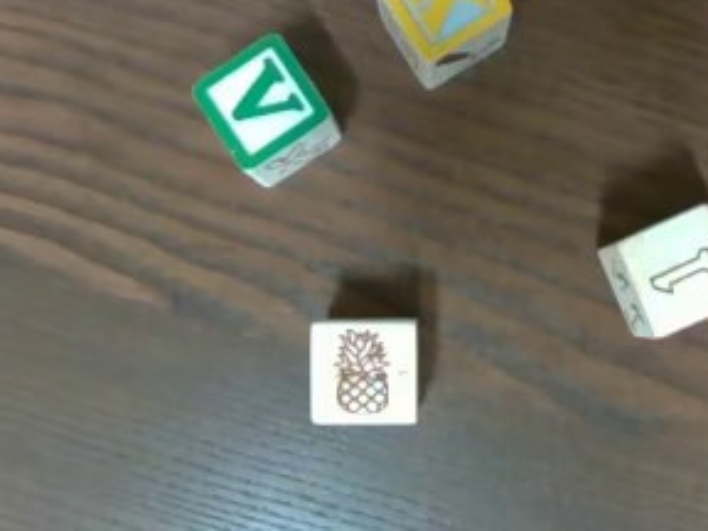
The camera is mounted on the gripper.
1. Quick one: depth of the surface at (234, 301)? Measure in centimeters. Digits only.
26.4
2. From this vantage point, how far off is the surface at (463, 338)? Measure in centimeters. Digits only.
25.6
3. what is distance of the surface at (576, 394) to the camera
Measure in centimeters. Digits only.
25.1
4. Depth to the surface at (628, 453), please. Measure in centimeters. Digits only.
24.8
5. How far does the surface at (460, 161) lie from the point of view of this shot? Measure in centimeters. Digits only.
26.0
